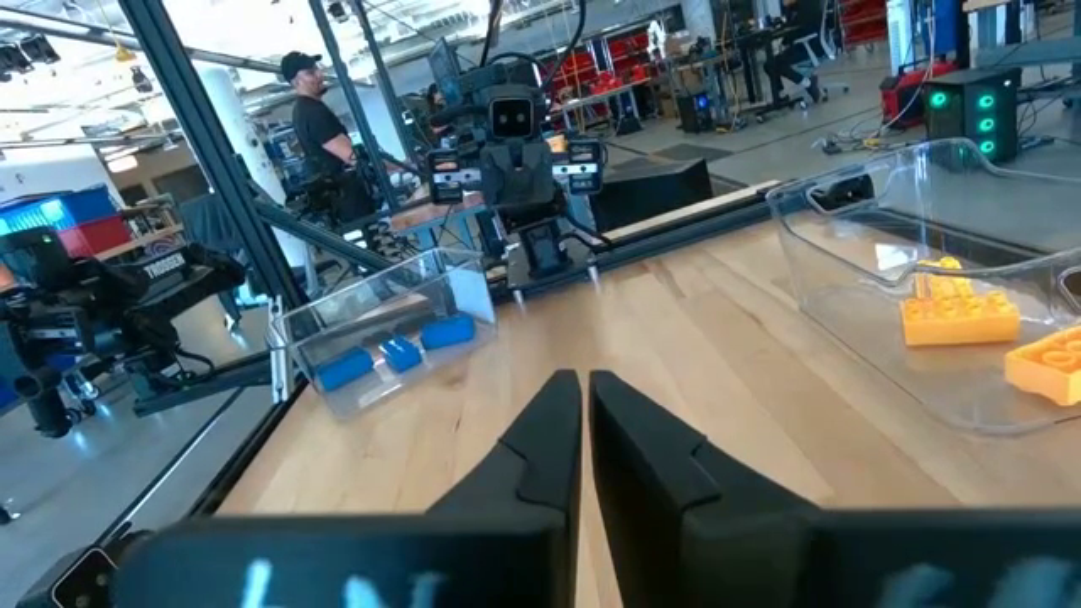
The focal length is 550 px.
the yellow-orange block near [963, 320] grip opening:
1.4 inches
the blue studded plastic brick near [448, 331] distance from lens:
26.6 inches
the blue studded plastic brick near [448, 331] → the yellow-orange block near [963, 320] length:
19.9 inches
